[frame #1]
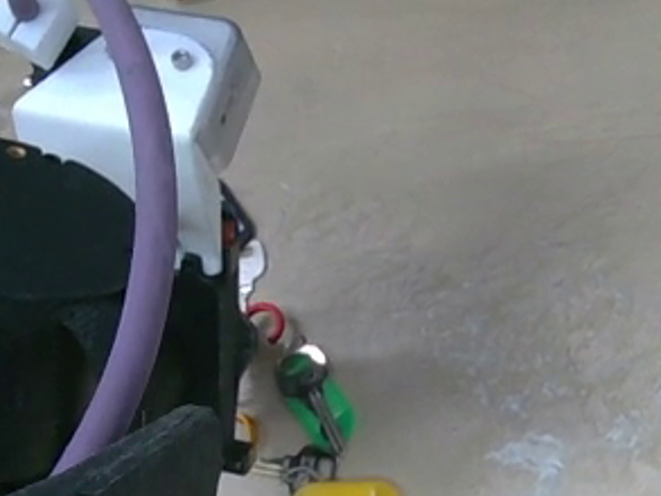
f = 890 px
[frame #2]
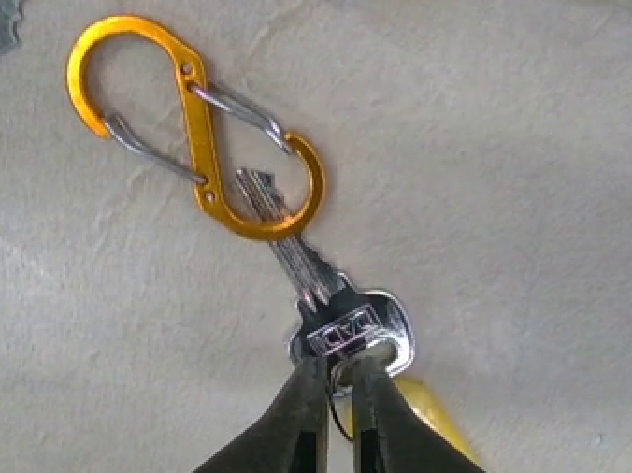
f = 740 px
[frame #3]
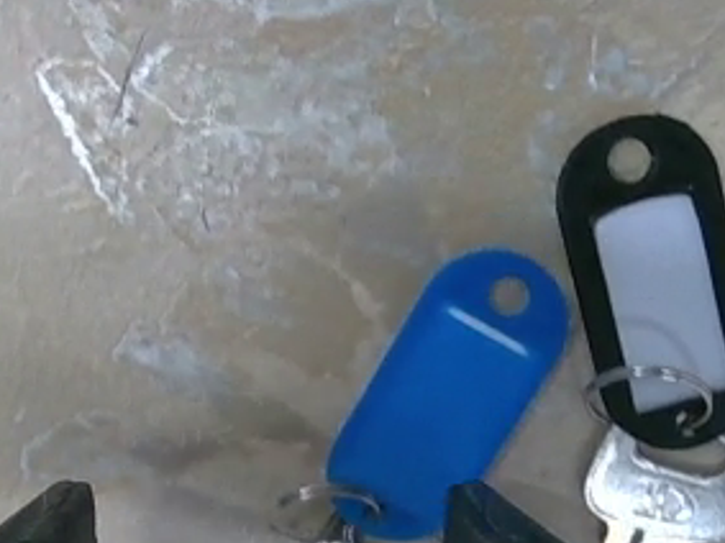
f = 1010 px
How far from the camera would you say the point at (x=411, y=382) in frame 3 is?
0.152 m.
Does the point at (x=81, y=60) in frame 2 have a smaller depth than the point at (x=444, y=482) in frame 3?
Yes.
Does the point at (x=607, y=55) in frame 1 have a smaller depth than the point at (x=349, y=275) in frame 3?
No.
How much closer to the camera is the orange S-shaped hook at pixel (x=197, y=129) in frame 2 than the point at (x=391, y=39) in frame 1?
0.321 m.
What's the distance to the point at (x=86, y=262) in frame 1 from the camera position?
0.190 m.
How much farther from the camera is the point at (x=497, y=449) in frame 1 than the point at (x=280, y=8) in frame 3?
0.216 m.
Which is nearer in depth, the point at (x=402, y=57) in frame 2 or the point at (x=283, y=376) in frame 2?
The point at (x=402, y=57) in frame 2.
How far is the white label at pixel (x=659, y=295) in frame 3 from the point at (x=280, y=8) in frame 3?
0.067 m.
